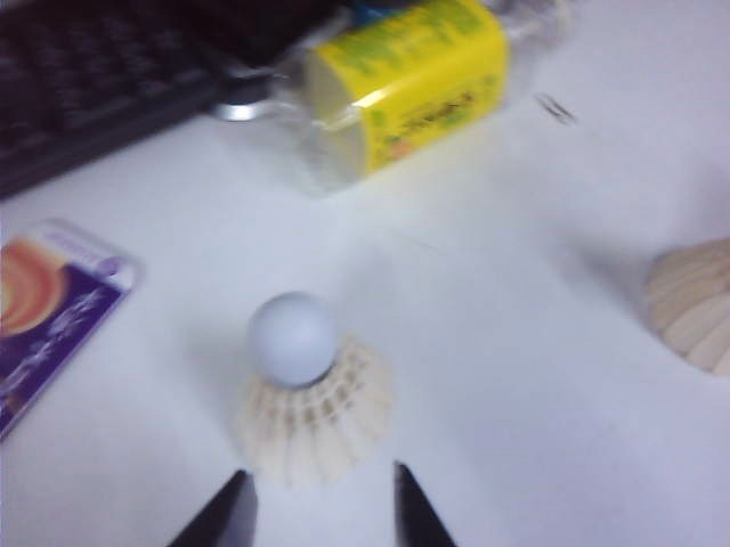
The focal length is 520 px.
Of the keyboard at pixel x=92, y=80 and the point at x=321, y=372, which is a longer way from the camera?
The keyboard at pixel x=92, y=80 is the more distant one.
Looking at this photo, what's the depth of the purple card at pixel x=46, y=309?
Looks like 23.4 cm.
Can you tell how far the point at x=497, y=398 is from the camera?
It's about 21.6 cm away.
